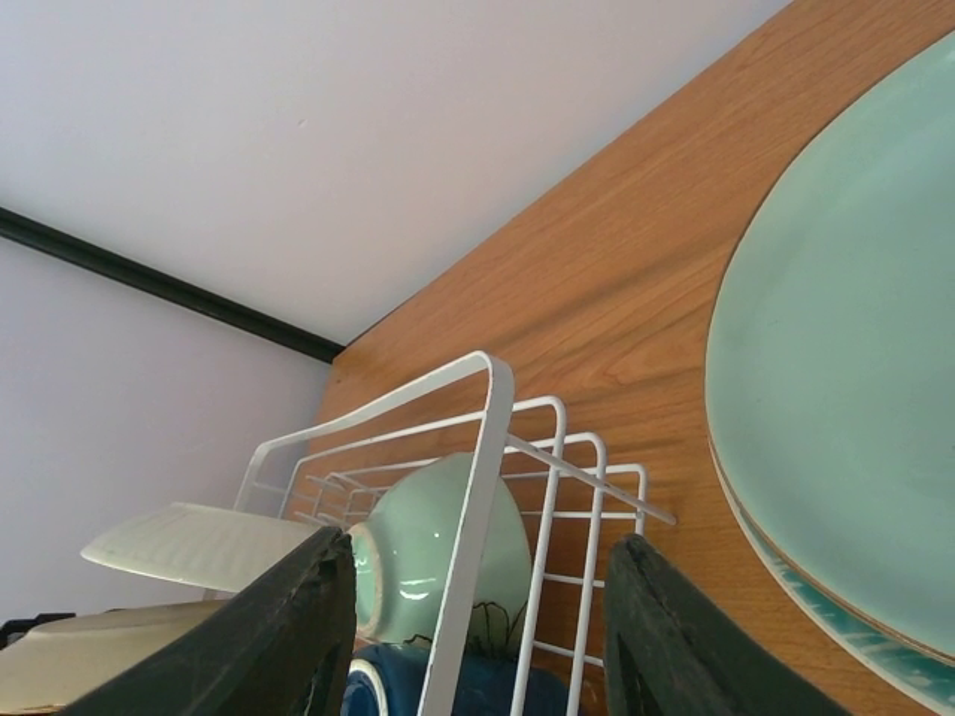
Question: Find the depth of the cream leaf-motif plate at (x=200, y=545). Report lengths in inches.
Answer: Approx. 12.4 inches

Question: In this image, how far are the gripper's fingertips from the teal plate at (x=830, y=349) (inches)?
Answer: Approx. 6.7 inches

Question: The cream leaf-motif plate at (x=200, y=545), relative to the gripper: left side or right side?
Answer: Left

